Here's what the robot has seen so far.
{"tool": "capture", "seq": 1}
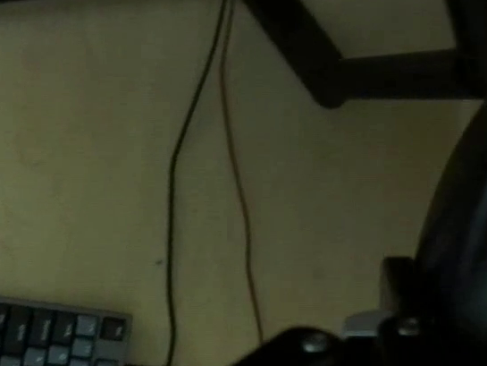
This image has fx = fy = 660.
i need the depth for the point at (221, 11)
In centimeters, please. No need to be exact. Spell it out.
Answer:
Seventy centimetres
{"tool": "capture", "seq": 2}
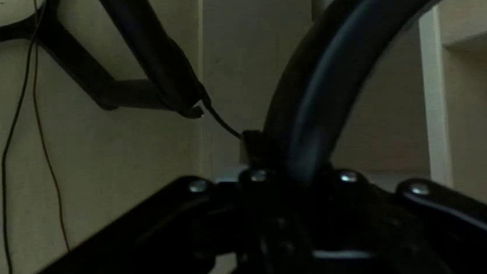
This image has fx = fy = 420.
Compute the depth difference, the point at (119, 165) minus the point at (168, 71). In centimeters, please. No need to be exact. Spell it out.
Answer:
Twenty-five centimetres
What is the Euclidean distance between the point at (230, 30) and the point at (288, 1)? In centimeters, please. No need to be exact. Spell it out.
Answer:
Sixteen centimetres
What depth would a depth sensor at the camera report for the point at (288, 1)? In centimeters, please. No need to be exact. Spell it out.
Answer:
Eighty-eight centimetres
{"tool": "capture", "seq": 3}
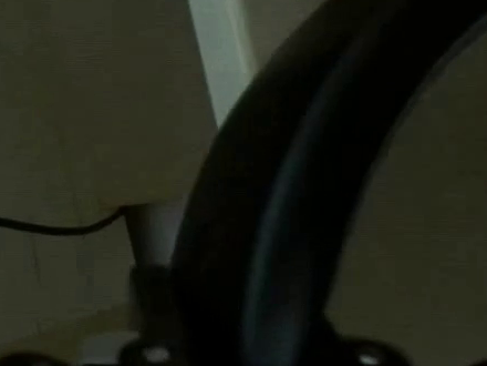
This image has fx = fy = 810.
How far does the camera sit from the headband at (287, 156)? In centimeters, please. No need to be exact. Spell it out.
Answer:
Thirteen centimetres
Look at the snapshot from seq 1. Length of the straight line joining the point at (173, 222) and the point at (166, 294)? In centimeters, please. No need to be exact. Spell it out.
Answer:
Seven centimetres
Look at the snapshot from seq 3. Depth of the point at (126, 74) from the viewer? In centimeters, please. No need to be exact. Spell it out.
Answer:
Sixty-five centimetres
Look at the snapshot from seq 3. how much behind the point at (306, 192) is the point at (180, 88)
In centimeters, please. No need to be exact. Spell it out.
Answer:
Forty-eight centimetres
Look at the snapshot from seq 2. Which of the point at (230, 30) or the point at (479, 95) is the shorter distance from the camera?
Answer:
The point at (479, 95)
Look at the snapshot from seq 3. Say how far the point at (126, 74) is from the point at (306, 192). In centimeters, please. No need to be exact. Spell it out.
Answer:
Fifty-three centimetres
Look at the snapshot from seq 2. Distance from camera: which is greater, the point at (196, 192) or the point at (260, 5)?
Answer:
The point at (260, 5)
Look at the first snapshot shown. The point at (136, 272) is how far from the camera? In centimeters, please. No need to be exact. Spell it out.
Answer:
Sixty-six centimetres
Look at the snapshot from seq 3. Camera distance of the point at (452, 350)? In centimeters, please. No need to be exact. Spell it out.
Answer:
Twenty-four centimetres
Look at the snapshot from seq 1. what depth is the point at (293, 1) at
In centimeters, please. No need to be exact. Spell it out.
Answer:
Seventy centimetres
